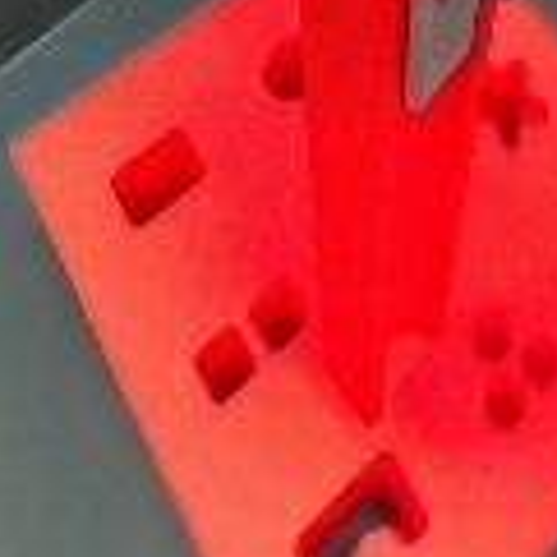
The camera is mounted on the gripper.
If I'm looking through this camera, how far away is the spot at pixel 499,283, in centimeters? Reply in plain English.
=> Roughly 28.4 cm from the viewpoint.
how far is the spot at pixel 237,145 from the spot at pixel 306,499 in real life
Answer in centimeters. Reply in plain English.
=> Straight line: 11.6 cm.
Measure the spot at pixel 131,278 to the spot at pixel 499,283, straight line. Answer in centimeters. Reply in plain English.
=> Just about 14.6 cm.
